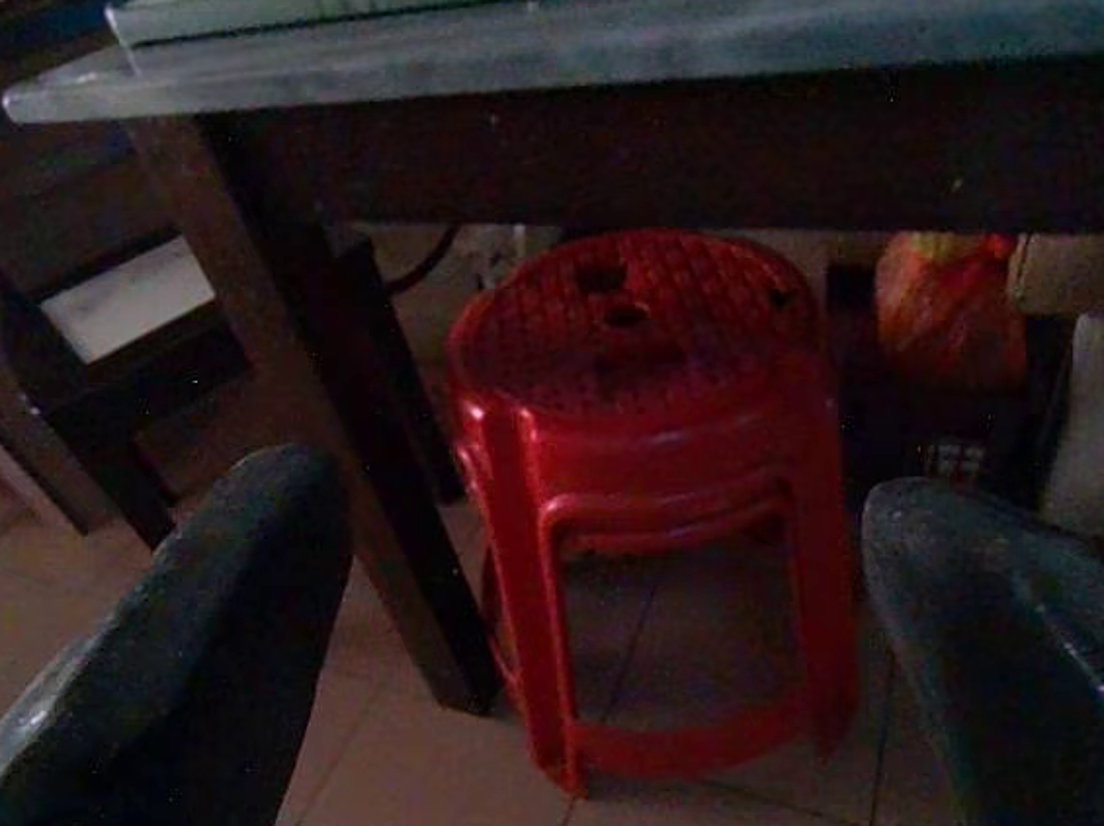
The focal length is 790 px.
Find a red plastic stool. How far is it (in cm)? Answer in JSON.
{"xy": [645, 485], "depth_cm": 53.8}
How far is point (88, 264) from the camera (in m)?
1.020
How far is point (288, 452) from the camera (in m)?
0.094
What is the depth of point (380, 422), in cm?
63.1
